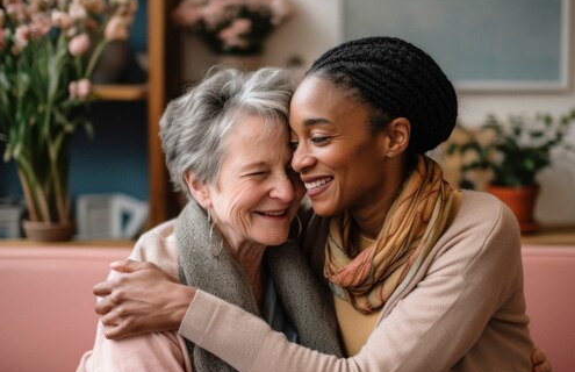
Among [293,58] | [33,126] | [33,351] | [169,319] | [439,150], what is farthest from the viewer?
[293,58]

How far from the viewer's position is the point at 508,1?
9.26 feet

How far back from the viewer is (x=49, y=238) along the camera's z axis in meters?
2.41

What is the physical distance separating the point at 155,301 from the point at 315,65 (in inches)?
22.2

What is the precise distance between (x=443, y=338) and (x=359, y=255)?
245 mm

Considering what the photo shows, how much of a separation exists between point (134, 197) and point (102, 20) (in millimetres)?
774

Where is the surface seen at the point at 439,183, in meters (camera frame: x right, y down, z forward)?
(0.31, -0.01, 1.40)

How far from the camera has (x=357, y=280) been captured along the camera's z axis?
1.39 meters

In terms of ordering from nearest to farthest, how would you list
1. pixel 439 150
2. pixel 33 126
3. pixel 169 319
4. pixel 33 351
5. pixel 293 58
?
pixel 169 319, pixel 439 150, pixel 33 351, pixel 33 126, pixel 293 58

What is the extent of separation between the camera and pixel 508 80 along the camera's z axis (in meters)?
2.84

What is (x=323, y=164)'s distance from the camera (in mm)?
1342

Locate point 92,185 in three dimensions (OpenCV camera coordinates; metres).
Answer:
(-0.83, 0.00, 2.97)

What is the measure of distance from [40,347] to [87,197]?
112 cm

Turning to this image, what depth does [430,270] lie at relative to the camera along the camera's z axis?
133 cm

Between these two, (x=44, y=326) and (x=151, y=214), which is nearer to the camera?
(x=44, y=326)

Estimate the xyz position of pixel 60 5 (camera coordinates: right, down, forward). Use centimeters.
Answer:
(-75, -60, 233)

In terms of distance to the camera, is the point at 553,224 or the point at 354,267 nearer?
the point at 354,267

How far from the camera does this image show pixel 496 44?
284cm

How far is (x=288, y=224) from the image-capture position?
4.85 ft

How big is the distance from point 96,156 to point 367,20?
1.26 meters

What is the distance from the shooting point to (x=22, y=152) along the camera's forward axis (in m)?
2.34

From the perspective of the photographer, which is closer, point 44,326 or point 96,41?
point 44,326

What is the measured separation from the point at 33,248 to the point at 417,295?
1.16m
